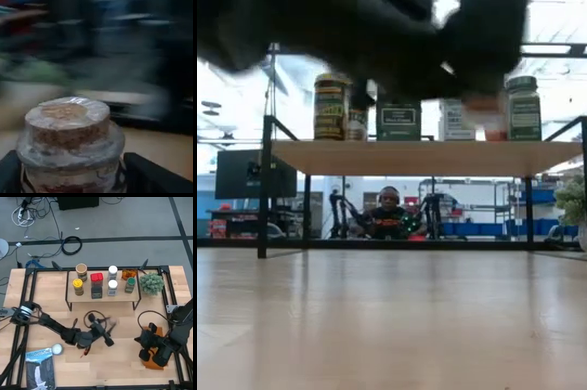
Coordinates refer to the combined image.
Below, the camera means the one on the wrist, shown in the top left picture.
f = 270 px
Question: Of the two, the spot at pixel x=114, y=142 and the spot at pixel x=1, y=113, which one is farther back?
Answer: spot at pixel x=1, y=113

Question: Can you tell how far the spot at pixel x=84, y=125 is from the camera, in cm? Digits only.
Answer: 8

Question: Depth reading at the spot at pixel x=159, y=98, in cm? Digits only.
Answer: 48

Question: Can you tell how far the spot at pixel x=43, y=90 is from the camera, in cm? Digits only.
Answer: 29

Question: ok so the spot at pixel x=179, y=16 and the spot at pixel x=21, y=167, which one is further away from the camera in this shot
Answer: spot at pixel x=179, y=16

